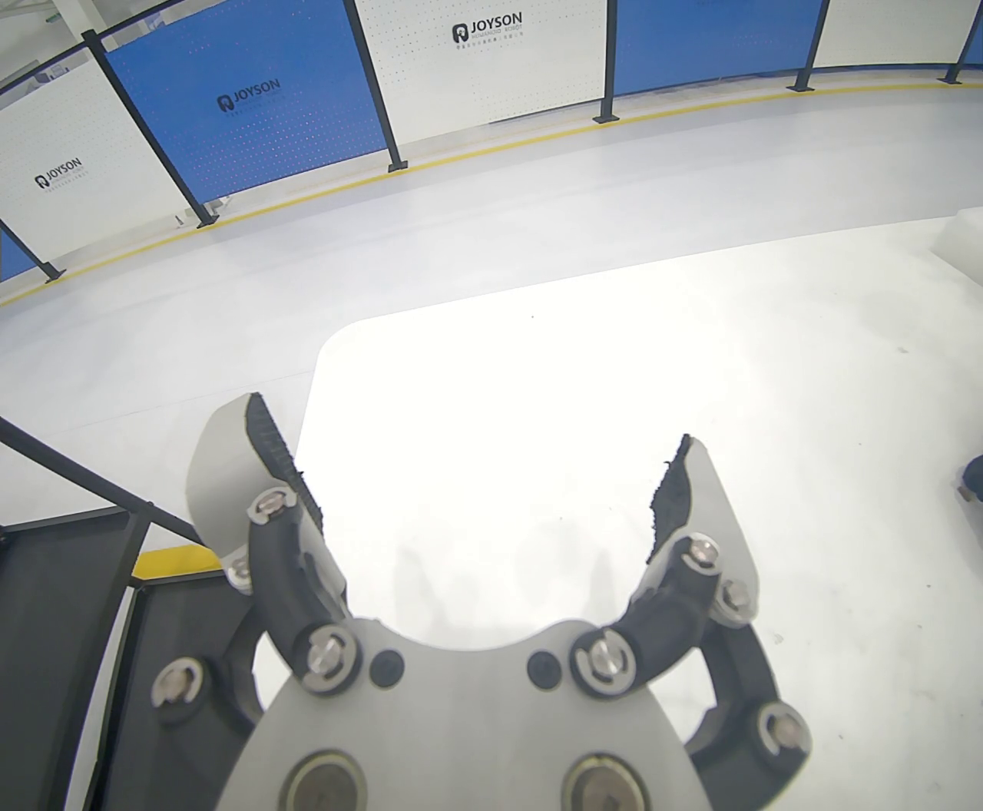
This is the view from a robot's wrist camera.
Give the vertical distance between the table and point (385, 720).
0.177 meters
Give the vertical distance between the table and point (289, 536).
0.165 meters
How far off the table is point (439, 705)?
0.175 meters
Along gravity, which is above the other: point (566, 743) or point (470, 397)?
point (566, 743)
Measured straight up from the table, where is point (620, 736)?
0.172 meters
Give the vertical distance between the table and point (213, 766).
0.175 meters
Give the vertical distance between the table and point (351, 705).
0.177 meters
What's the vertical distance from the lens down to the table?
0.242 meters
